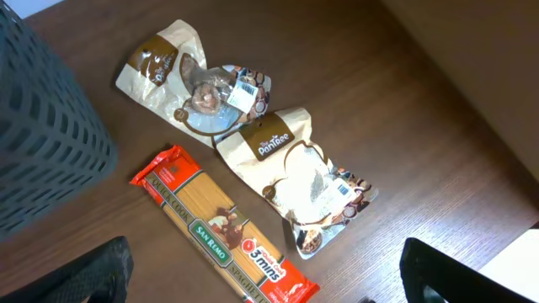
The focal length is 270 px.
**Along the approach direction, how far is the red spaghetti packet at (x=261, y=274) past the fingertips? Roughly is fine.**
0.21 metres

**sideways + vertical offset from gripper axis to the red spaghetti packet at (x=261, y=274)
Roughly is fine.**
left: 0.01 metres, then down: 0.25 metres

